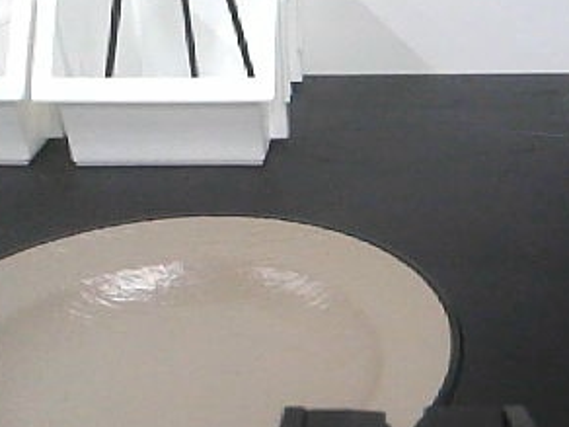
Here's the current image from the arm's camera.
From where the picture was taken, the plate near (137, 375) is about 40.8 centimetres away.
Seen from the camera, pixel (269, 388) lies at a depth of 39.1 centimetres.
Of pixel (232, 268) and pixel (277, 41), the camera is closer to pixel (232, 268).
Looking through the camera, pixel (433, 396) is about 34.6 centimetres away.
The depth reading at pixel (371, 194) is 62.1 centimetres.
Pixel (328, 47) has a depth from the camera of 85.5 centimetres.
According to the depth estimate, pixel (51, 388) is 40.1 centimetres from the camera.
